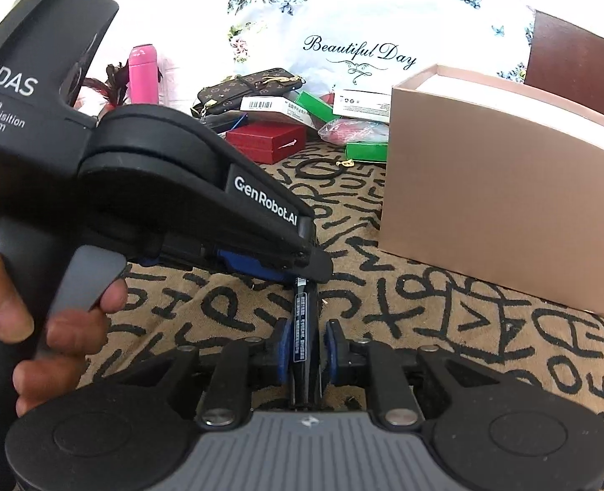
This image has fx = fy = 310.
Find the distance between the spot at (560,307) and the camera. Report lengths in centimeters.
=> About 16.4 cm
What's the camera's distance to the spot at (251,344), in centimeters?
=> About 9.5 cm
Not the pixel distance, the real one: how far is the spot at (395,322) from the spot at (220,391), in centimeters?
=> About 12.6 cm
